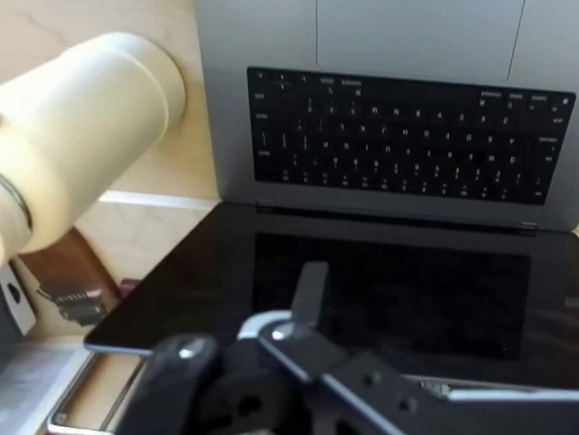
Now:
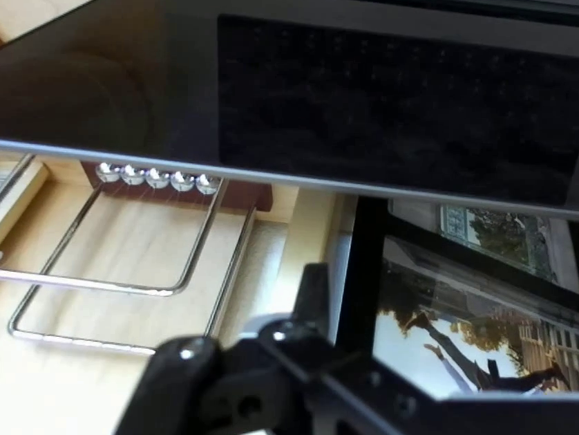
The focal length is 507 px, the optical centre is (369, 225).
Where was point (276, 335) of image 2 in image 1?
on the gripper
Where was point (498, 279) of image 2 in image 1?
hidden
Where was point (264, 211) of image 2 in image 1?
hidden
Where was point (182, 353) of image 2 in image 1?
on the gripper
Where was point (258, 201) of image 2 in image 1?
hidden
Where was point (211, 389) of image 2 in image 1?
on the gripper
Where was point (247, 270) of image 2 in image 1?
hidden
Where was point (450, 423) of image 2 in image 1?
on the gripper
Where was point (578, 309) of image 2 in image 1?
out of view
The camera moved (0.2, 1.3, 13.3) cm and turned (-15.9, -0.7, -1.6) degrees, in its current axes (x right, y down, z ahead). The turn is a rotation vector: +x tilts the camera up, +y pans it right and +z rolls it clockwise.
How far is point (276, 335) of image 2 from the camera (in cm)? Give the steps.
Same point in image 1: it moves with the camera, so can't triangulate
Depth by eye ~ 11.3 cm
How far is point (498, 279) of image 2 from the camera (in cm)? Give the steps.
Same point in image 1: hidden, so can't triangulate
Depth by eye ~ 34.1 cm
